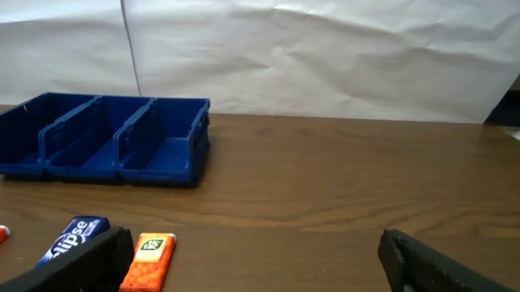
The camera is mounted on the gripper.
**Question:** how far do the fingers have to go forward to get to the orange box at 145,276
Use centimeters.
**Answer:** 8.3 cm more.

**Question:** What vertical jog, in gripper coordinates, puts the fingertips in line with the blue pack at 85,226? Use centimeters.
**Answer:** The gripper should go 13.2 cm down.

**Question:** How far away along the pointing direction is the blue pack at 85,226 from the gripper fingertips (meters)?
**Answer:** Close to 0.130 m.

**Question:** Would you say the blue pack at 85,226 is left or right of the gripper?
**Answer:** Left.

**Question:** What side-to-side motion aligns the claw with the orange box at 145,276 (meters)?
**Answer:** Best guess: 0.106 m to the left.

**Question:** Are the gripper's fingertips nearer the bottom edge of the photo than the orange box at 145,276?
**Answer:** No.

